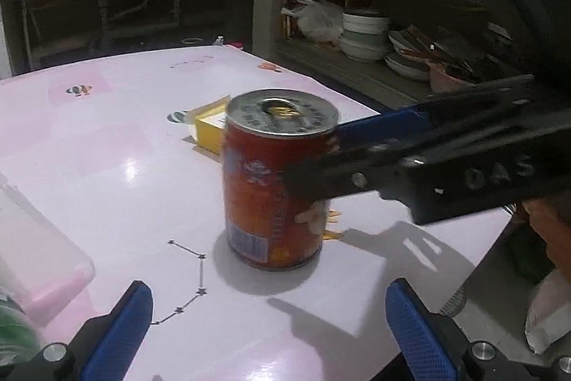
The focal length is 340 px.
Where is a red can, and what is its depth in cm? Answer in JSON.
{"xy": [275, 129], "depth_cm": 15.2}
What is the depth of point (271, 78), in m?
0.46
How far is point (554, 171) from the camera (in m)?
0.07
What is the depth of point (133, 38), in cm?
134.0
